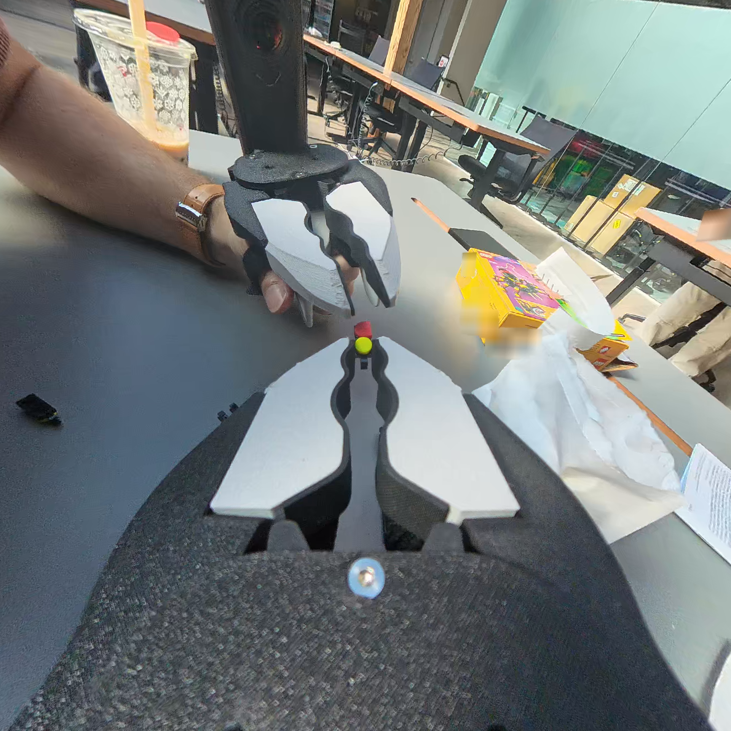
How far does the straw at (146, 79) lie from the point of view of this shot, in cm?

I'd estimate 30.8 cm.

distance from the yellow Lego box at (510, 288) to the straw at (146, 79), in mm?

roughly 430 mm

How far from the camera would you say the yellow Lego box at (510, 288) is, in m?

Depth: 0.334 m.

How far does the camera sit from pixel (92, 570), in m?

Maybe 0.132 m.

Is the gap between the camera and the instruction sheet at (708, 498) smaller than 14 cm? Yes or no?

no

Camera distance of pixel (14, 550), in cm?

Maybe 12.9 cm.

